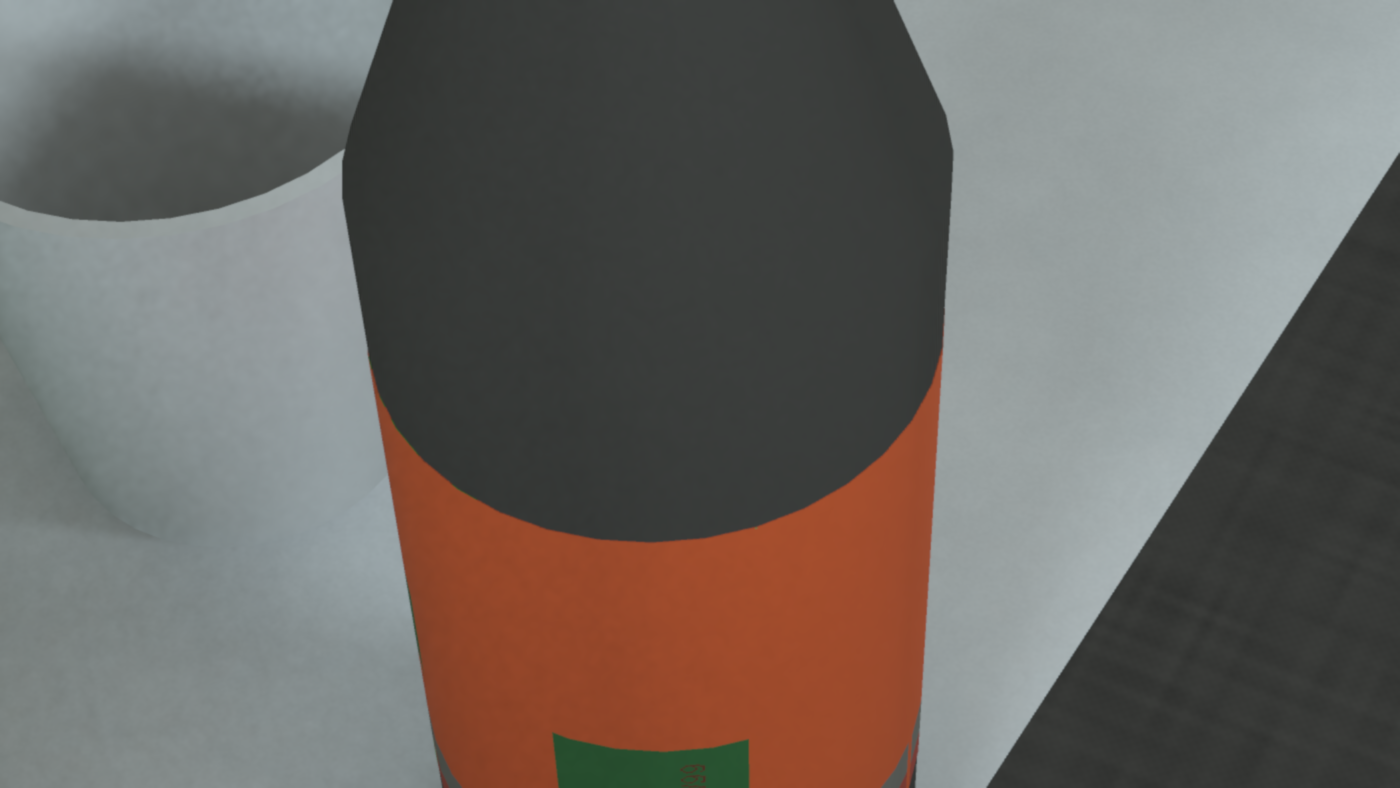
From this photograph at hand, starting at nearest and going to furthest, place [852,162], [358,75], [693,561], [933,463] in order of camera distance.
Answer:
[852,162] → [693,561] → [933,463] → [358,75]

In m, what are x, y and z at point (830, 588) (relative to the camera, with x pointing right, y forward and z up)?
(0.013, 0.294, -0.020)

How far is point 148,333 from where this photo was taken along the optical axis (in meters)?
0.376

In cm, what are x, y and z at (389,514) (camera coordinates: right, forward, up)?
(-4.6, 42.8, -1.8)

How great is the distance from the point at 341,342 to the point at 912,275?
0.142 metres

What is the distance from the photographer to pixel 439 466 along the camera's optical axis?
284 millimetres

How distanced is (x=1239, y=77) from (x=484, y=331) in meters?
0.253

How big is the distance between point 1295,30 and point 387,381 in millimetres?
254

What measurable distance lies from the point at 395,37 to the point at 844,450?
0.059 m

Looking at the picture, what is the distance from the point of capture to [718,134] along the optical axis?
250 mm

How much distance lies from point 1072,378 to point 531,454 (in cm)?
18.6

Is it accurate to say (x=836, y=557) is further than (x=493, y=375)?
Yes

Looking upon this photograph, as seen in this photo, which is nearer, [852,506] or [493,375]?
[493,375]

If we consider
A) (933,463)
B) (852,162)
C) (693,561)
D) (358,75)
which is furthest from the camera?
(358,75)

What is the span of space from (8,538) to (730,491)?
18.6cm

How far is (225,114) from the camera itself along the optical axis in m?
0.434

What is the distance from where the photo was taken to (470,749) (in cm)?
32.5

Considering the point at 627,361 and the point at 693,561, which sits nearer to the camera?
the point at 627,361

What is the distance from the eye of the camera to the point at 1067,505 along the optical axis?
0.427 m

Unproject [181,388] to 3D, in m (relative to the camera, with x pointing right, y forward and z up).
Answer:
(-0.070, 0.388, 0.001)

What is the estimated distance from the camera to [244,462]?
40.6 cm

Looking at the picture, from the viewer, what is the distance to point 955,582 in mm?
418

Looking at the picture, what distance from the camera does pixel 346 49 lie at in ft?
1.371
